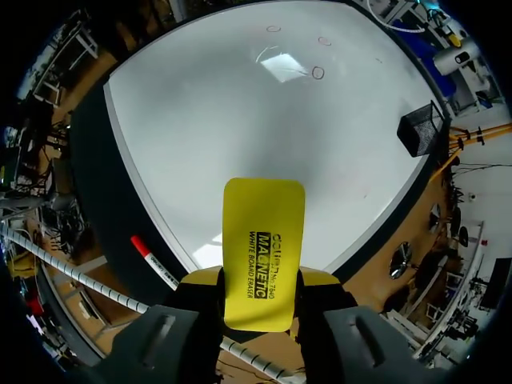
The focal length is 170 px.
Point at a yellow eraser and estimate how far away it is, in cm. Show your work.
Position in the image: (262, 253)
Edges: (221, 253), (300, 257)
Apparent size = √((300 - 221)² + (257 - 253)²) = 79 px
Real size ≈ 4.6 cm
Distance from the camera = focal length · real size / apparent size = 170 · 4.6 / 79 = 9.9 cm
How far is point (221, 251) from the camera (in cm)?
21.3
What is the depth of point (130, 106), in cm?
20.0
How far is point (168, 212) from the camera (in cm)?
20.7
